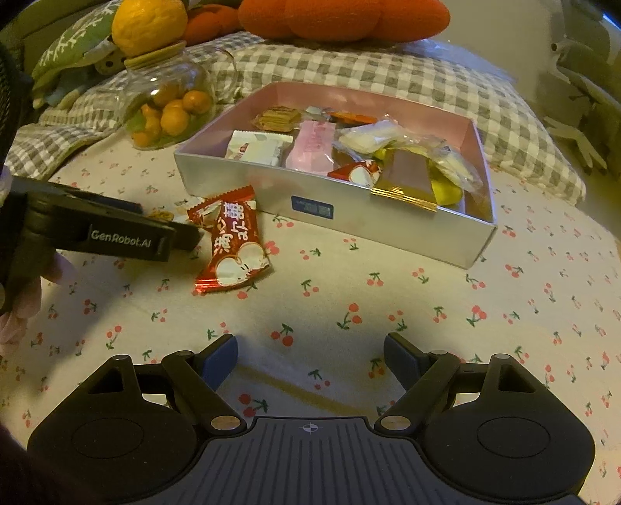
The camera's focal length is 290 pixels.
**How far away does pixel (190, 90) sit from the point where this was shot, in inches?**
11.9 inches

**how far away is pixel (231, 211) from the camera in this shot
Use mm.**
189 millimetres

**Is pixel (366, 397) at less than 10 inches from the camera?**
yes

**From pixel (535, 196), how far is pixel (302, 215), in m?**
0.284 metres

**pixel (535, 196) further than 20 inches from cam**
no

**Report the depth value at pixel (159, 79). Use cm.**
26.9 centimetres

